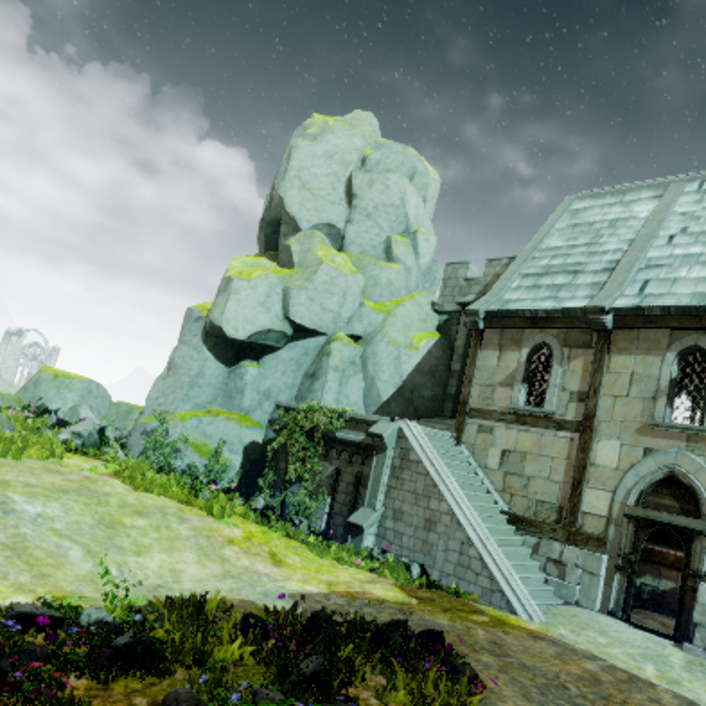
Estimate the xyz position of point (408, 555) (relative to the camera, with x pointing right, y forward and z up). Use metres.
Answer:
(1.43, 14.21, -5.18)

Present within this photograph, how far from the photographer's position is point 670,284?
14546 mm

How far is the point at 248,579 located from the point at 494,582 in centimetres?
545

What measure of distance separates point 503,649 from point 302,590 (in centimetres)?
380

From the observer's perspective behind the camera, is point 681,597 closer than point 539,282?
Yes

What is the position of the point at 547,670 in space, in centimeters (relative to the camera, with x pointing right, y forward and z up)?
(310, 871, -508)

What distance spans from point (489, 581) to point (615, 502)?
3782mm

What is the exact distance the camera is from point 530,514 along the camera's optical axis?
49.2 feet

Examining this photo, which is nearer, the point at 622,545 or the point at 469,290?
the point at 622,545

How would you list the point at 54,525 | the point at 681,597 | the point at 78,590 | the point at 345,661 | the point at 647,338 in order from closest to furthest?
the point at 345,661
the point at 78,590
the point at 54,525
the point at 681,597
the point at 647,338

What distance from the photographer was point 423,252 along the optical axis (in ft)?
85.3

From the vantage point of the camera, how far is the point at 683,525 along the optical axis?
12269mm

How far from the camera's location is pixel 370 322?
23.1 meters

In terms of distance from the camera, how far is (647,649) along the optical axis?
1118cm

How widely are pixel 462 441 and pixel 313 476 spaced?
15.6 feet

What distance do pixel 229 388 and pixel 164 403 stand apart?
2.46m

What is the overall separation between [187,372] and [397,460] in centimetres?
1036

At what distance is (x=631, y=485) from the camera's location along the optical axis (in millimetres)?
13347

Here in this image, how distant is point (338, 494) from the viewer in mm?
16841

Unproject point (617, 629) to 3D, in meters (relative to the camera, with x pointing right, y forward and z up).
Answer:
(5.86, 12.09, -6.14)

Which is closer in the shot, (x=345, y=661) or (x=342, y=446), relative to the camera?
(x=345, y=661)

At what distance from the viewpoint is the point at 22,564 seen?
28.0 feet

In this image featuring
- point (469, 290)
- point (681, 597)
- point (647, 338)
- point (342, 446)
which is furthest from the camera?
point (469, 290)
